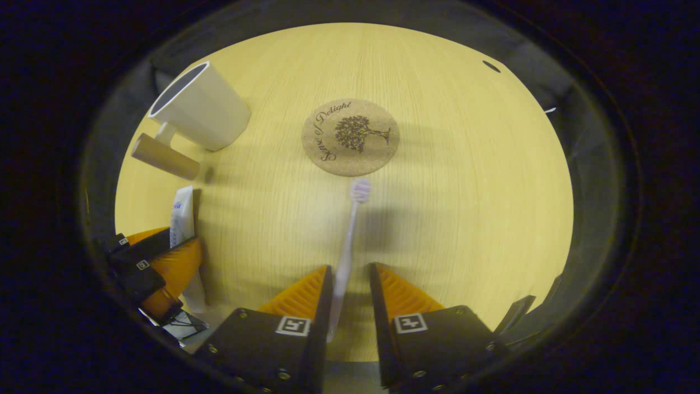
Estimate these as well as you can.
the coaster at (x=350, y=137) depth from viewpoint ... 7.0 in
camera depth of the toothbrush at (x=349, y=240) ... 6.2 in
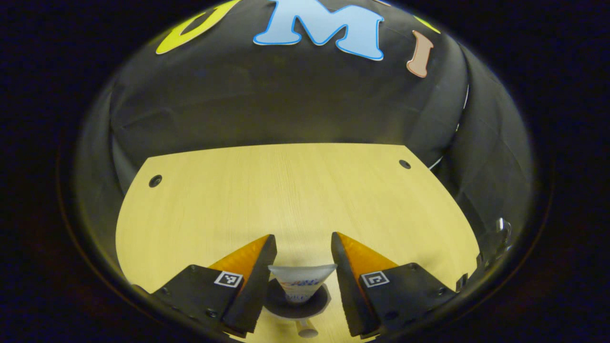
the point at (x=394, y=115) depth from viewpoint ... 19.7 in
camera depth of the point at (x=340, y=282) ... 3.2 in
